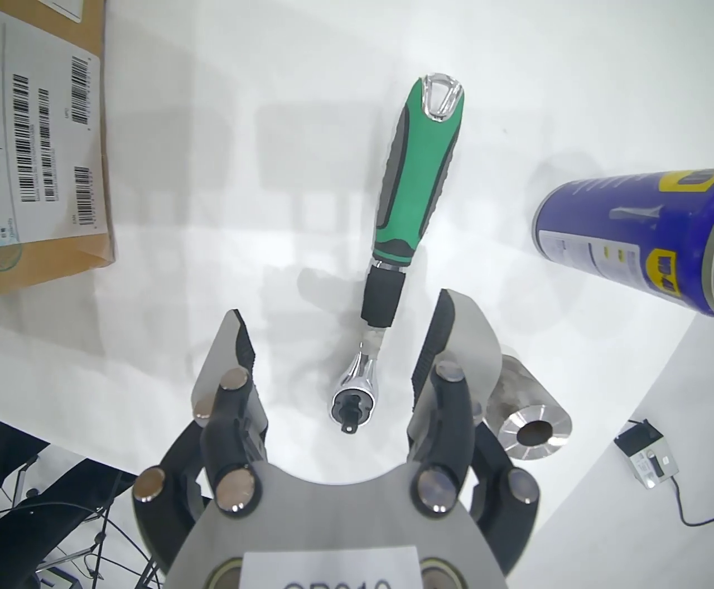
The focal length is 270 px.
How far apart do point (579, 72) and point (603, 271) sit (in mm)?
103

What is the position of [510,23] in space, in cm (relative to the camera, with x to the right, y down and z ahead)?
(8.0, -13.2, 11.6)

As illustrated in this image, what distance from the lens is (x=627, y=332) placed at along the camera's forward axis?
0.161 meters

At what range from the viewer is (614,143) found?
0.128 meters

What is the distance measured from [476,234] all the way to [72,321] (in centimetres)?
30.1

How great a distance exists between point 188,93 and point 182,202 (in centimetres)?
6.0

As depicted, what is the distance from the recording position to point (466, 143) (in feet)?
0.448

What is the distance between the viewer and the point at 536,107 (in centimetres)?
12.7

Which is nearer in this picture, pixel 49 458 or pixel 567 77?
pixel 567 77

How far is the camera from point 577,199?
0.115m

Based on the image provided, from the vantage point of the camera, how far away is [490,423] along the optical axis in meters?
0.145

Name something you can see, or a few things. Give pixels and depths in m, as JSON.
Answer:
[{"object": "green handle", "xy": [417, 172], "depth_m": 0.121}, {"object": "short metal cylinder", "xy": [526, 410], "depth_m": 0.130}, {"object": "blue spray can", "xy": [630, 233], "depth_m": 0.085}]

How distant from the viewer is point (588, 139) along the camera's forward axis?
0.129 m

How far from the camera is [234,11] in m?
0.126

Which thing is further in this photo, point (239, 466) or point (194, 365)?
point (194, 365)

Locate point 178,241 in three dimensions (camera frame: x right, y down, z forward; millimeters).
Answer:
(-109, -35, 173)

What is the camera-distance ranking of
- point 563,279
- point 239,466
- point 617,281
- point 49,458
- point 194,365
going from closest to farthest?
point 239,466
point 617,281
point 563,279
point 194,365
point 49,458

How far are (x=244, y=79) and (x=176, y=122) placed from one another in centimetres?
4.7
